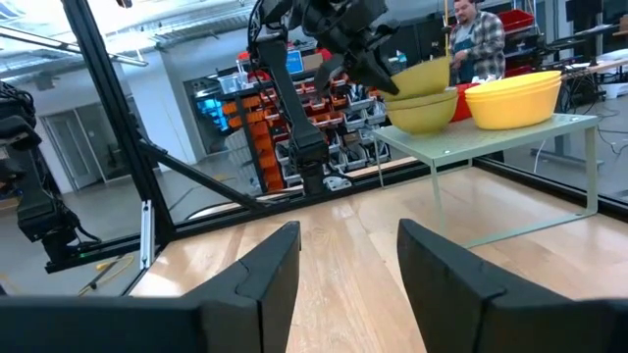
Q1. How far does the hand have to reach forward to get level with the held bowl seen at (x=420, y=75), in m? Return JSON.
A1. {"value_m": 0.392}

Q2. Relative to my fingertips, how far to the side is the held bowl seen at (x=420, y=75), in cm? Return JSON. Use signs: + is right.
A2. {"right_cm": 14.3}

